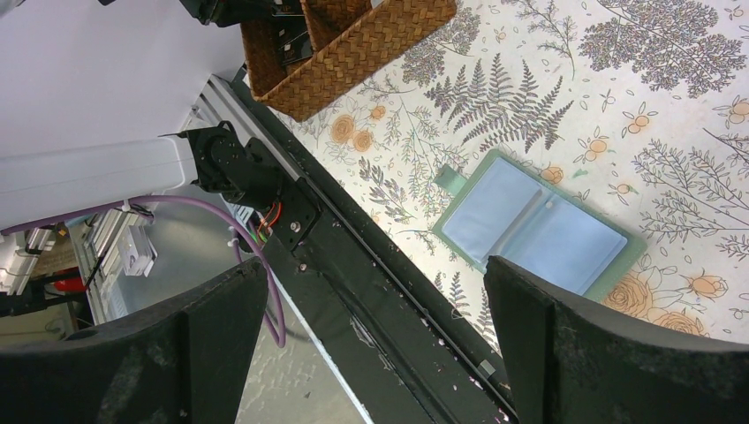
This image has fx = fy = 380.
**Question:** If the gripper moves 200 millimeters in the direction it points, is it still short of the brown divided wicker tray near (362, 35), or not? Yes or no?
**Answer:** Yes.

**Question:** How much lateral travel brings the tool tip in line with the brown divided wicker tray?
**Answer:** Left 17 millimeters.

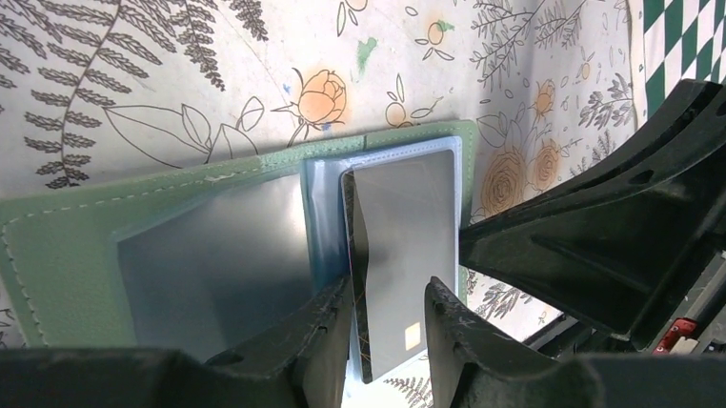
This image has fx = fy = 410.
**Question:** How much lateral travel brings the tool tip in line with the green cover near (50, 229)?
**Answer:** Left 76 millimeters.

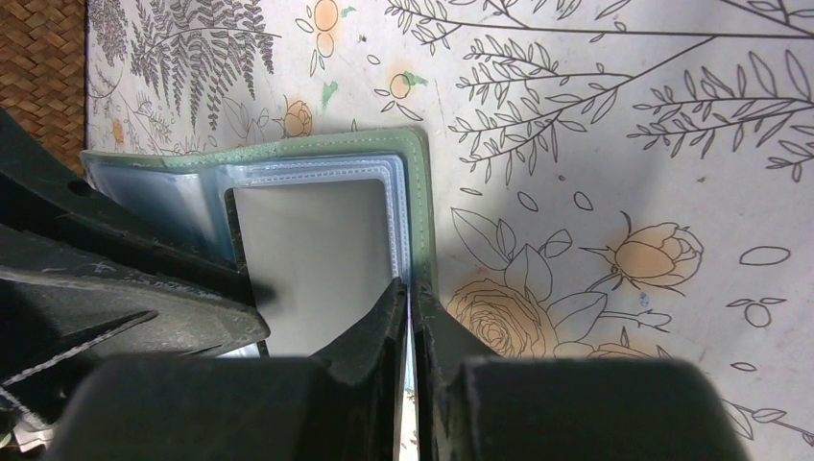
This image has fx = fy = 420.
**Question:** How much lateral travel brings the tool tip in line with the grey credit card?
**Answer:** Left 37 millimeters.

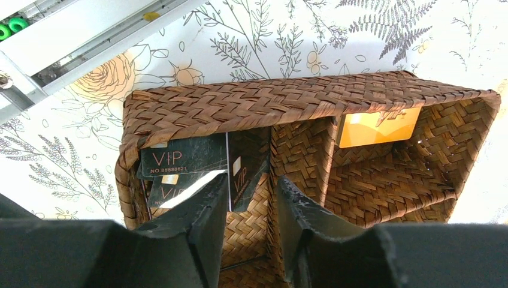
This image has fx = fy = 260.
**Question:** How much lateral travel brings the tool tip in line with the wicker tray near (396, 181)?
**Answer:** Right 135 millimeters.

